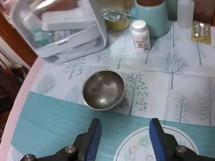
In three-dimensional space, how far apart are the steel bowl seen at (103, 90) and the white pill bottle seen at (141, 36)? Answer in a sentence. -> It comes to 0.179 metres.
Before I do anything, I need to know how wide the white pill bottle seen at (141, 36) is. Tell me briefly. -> Probably around 0.048 metres.
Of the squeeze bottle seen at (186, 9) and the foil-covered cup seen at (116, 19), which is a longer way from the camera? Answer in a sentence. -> It's the foil-covered cup.
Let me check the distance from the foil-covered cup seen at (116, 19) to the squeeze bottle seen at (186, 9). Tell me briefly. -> roughly 0.251 metres
